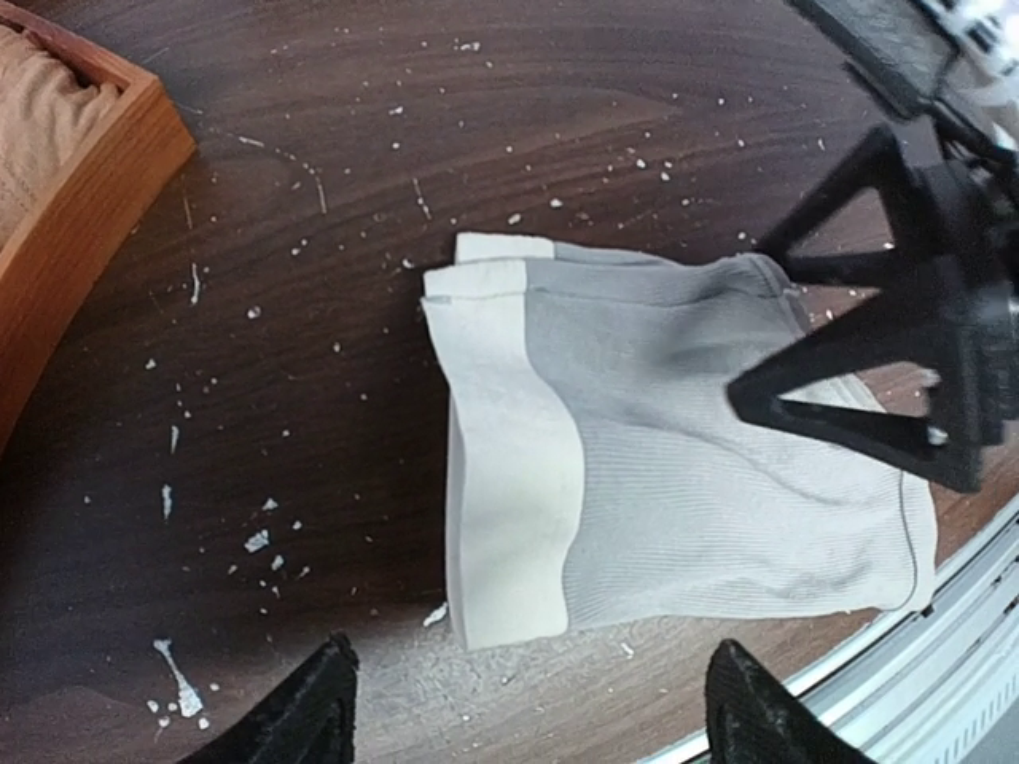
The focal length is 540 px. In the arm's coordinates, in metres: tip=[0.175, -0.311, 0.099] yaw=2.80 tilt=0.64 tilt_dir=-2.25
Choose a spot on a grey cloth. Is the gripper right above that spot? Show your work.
Grey cloth: pixel (613, 497)
Where the gripper would land: (487, 612)
Error right in the picture ≈ 0.043 m
Error up in the picture ≈ 0.032 m
Picture right, in the arm's axes = (cos(yaw), sin(yaw)) = (cos(2.80), sin(2.80)) = (-0.942, 0.335)
Picture up, in the arm's axes = (-sin(yaw), cos(yaw)) = (-0.335, -0.942)
Move = error right × picture right + error up × picture up = 0.043 × (-0.942, 0.335) + 0.032 × (-0.335, -0.942) = (-0.051, -0.016) m
Goal = tip + move = (0.175, -0.311) + (-0.051, -0.016) = (0.124, -0.327) m
Length of the move = √((-0.051)² + (-0.016)²) = 0.053 m
Lined up (within 0.02 m)? 0.053 ≥ 0.02, so no
